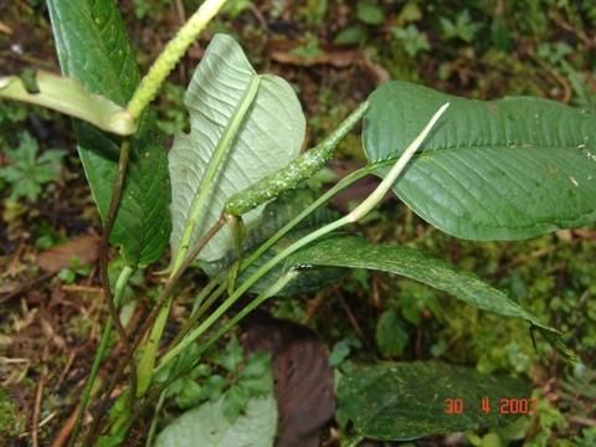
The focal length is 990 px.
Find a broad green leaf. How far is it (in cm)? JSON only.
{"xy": [420, 273], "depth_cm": 57.9}
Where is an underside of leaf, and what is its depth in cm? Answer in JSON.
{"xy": [248, 144], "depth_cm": 68.0}
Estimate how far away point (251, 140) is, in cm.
67.8
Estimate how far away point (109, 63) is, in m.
0.607
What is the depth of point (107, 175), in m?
0.614
